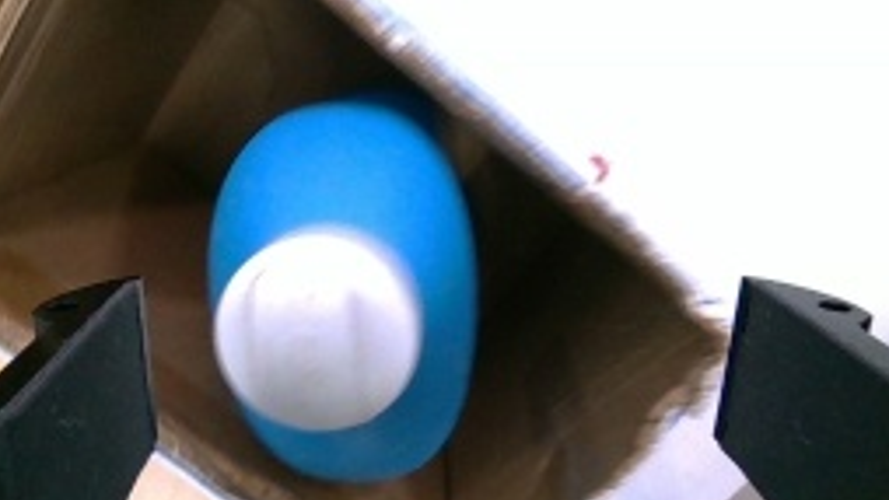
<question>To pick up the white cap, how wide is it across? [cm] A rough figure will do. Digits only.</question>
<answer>3</answer>
